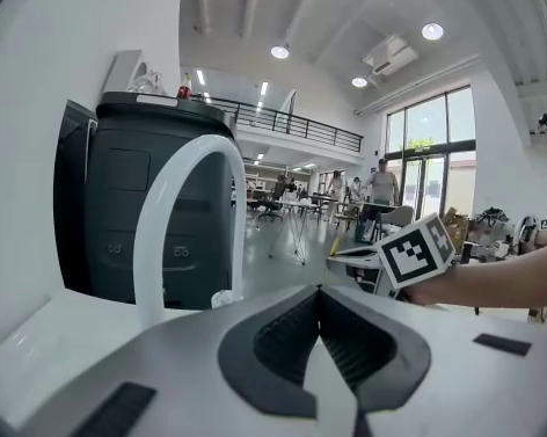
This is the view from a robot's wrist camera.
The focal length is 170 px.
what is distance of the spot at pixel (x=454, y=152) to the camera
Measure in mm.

About 2791 millimeters

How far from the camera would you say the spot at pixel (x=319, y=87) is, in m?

About 4.962 meters

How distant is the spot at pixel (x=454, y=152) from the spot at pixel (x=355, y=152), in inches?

About 136.2 inches

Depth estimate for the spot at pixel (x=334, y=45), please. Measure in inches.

About 133.1 inches

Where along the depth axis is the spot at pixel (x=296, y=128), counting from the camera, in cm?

About 539.3 centimeters

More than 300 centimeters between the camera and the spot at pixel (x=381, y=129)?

Yes

